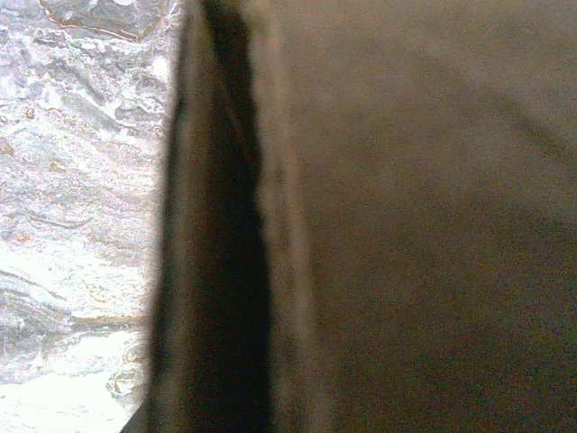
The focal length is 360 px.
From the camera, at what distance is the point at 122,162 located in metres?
0.293

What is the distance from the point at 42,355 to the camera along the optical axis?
28.6cm

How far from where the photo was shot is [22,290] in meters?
0.284

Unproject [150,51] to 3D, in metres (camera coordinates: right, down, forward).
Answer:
(-0.120, -0.139, 0.295)

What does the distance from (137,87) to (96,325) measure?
0.201 meters

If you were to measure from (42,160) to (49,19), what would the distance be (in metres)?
0.115

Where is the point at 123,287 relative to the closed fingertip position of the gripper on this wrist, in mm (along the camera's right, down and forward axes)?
(-142, 23, 200)

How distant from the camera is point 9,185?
28.3cm

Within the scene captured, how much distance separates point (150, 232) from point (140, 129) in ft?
0.283

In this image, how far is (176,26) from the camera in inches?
11.72

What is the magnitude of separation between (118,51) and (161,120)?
67 millimetres

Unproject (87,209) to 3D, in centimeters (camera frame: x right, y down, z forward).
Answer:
(-17.0, -0.6, 29.0)

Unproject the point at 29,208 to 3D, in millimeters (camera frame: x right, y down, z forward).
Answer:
(-214, -7, 284)

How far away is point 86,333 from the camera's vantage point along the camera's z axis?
290 mm

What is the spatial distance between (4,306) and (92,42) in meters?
0.226

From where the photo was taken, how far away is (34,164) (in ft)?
0.934

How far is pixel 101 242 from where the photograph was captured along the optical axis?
11.46 inches

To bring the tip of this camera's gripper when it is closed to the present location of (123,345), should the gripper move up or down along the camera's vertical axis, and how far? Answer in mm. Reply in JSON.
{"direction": "down", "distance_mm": 73}

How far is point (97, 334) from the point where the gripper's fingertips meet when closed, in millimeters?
264

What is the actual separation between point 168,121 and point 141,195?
0.217 feet

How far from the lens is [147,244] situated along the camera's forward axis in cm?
29.5
